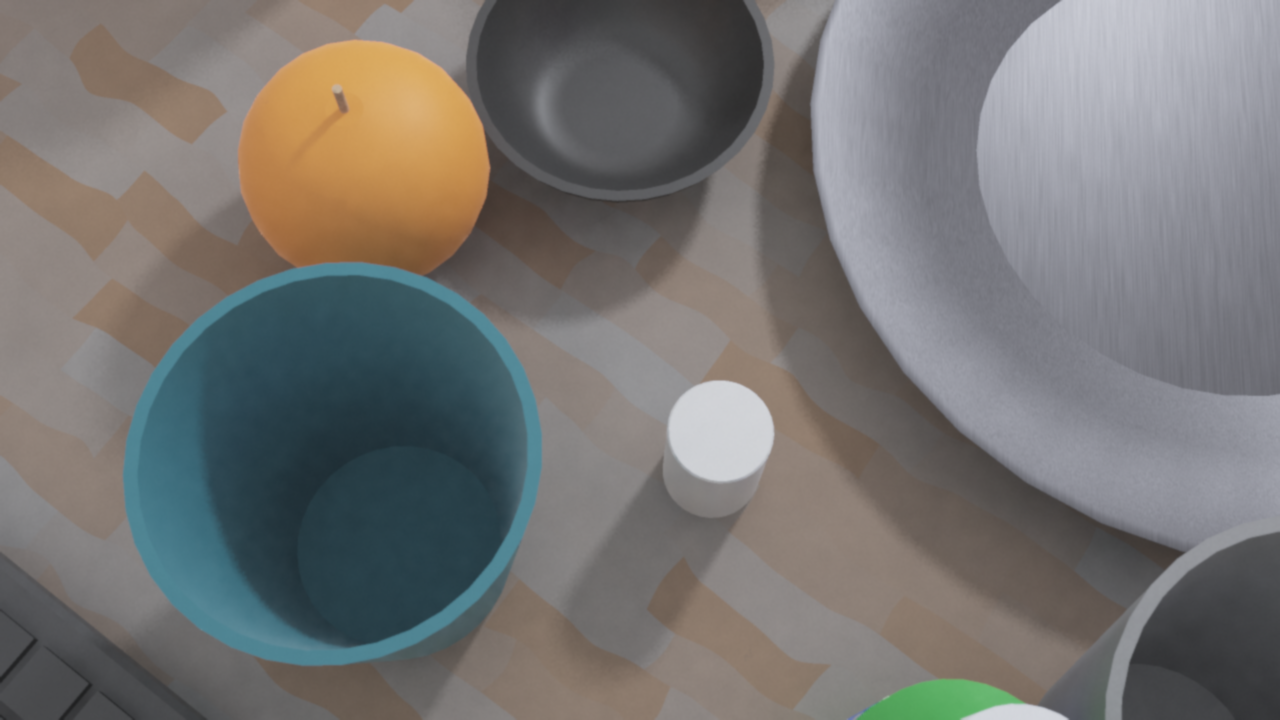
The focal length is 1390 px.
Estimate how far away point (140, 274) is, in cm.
40.6
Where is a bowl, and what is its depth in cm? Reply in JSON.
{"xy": [620, 90], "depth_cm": 42.3}
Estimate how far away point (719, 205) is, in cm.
41.5
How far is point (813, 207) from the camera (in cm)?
41.6
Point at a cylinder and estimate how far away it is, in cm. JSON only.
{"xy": [716, 448], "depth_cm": 35.0}
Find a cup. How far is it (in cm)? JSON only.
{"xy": [335, 467], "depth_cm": 38.1}
